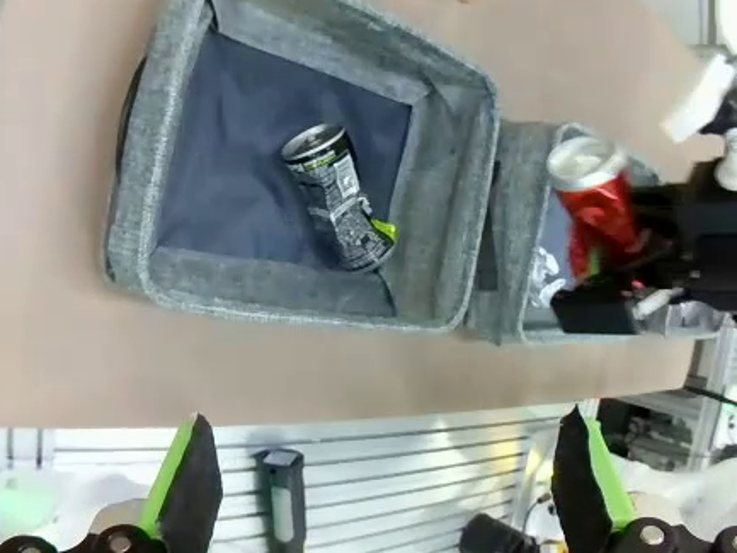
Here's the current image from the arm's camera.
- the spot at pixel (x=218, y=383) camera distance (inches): 18.4
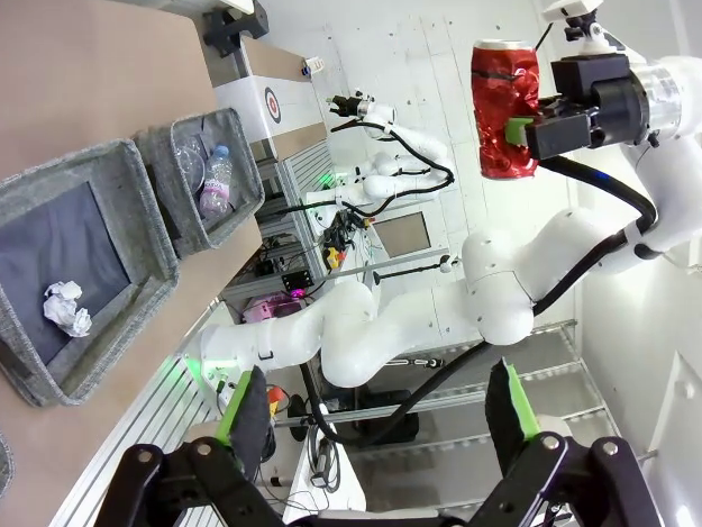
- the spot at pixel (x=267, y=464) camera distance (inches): 41.6
